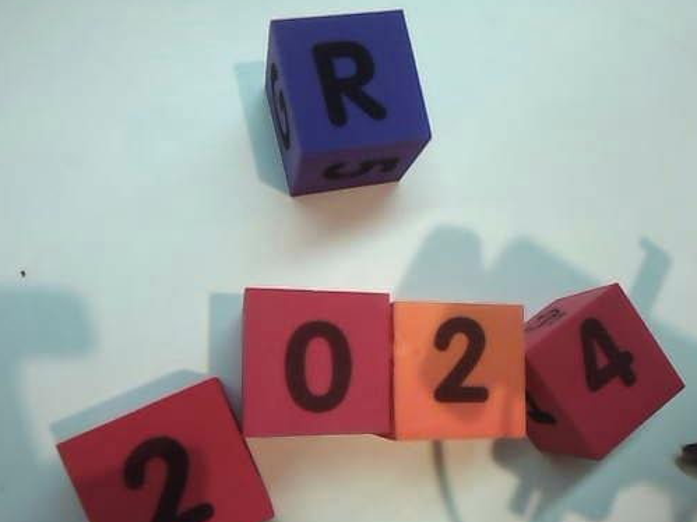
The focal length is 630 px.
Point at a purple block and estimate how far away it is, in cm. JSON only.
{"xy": [344, 92], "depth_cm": 23.0}
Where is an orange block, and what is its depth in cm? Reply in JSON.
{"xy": [458, 353], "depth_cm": 23.1}
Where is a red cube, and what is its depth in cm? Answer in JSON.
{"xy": [166, 480], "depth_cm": 20.1}
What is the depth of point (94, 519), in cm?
19.5
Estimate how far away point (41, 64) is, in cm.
25.2
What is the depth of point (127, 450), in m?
0.20
